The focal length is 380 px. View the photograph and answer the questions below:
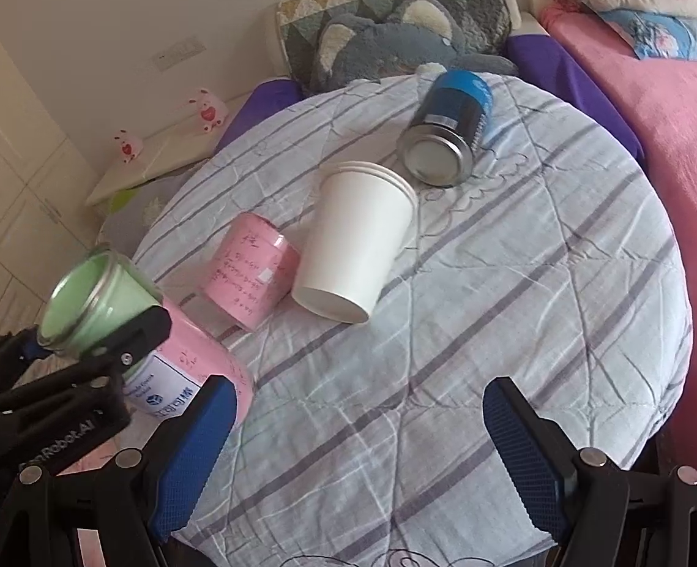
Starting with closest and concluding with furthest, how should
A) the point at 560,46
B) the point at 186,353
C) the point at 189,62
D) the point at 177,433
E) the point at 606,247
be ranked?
the point at 177,433 < the point at 186,353 < the point at 606,247 < the point at 560,46 < the point at 189,62

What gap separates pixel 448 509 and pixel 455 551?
2.5 centimetres

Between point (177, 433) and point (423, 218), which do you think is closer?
point (177, 433)

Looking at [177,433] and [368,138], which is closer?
[177,433]

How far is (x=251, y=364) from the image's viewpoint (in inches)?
10.44

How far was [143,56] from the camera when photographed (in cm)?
119.9

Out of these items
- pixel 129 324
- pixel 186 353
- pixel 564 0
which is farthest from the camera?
pixel 564 0

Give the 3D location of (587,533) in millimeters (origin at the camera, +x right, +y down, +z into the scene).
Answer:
(44, 46, 48)

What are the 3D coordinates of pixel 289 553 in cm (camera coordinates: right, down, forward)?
(-3.5, 15.6, 17.7)

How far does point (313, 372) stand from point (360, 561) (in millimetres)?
125

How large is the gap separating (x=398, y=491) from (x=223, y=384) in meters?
0.126

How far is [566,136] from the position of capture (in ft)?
0.958

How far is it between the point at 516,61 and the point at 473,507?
2.960 ft

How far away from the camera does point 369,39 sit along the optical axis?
0.818 metres

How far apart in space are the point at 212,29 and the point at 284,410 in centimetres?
142.9

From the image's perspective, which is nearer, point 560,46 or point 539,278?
point 539,278

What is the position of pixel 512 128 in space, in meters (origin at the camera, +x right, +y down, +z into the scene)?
(0.159, -0.151, 0.322)

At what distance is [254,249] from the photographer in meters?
0.254

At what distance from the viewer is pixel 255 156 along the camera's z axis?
0.453 meters

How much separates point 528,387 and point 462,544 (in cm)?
9.3

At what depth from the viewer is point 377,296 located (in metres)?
0.241

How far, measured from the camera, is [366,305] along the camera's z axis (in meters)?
0.228

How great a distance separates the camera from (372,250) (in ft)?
0.763
